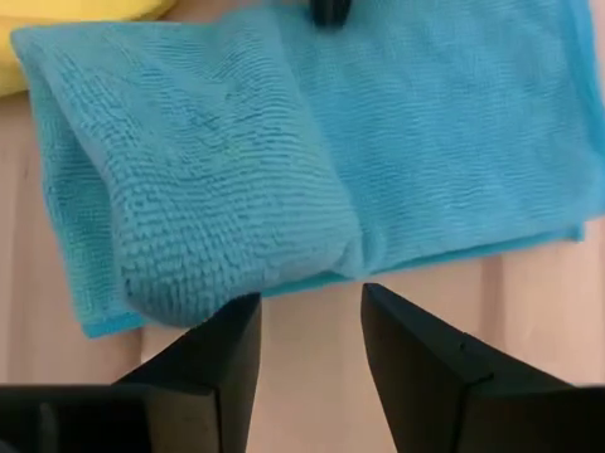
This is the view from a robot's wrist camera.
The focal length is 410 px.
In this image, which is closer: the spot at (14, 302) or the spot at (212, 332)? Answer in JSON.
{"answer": "spot at (212, 332)"}
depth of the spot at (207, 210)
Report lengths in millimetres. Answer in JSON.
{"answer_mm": 107}
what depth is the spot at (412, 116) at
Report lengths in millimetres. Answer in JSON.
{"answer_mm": 155}
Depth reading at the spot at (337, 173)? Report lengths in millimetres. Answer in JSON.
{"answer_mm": 148}
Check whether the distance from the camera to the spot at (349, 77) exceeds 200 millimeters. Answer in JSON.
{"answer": false}
